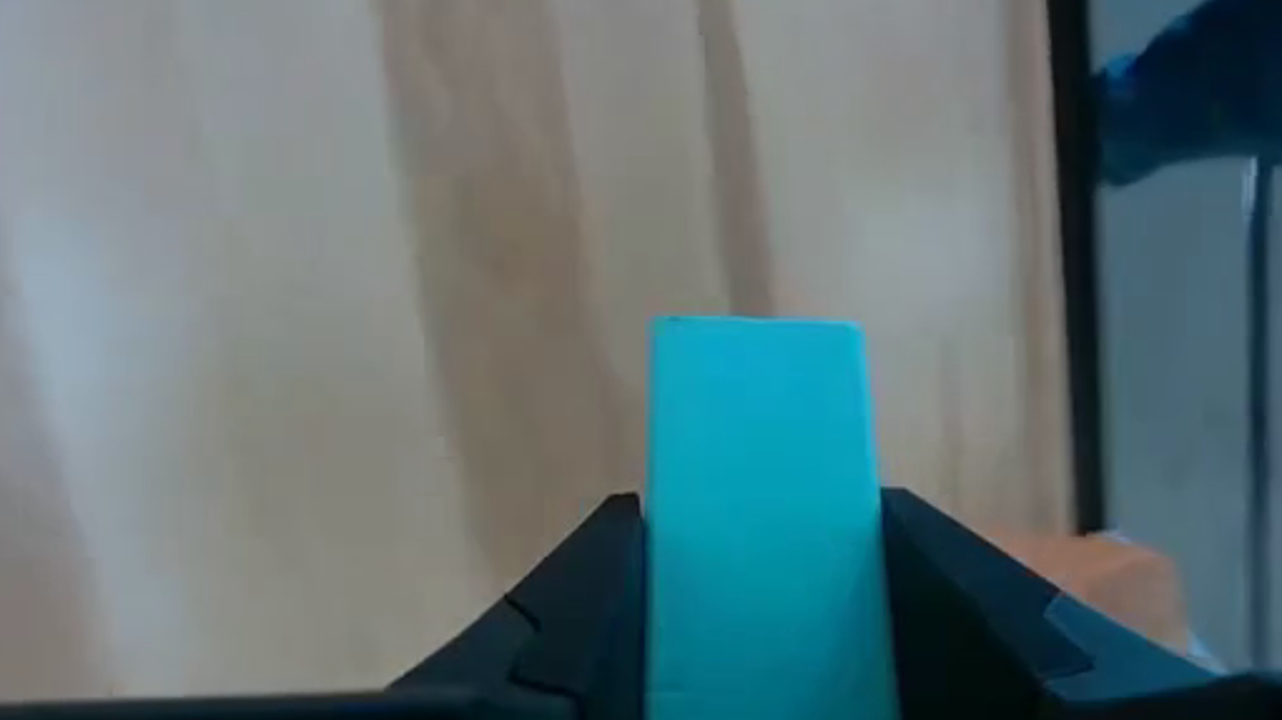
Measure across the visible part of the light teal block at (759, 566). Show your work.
True size ≈ 2.6 cm
Edge pixels: (651, 566), (881, 566)
Size in pixels = 881 - 651 = 230 px
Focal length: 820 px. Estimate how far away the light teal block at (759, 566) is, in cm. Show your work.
Distance = focal length * true size / size in pixels = 820 * 2.6 / 230 = 9.3 cm
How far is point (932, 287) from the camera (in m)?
0.284
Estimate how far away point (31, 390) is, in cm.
18.3
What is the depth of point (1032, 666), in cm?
6.2
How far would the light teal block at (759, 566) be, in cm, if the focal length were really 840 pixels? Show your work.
Distance = focal length * true size / size in pixels = 840 * 2.6 / 230 = 9.5 cm
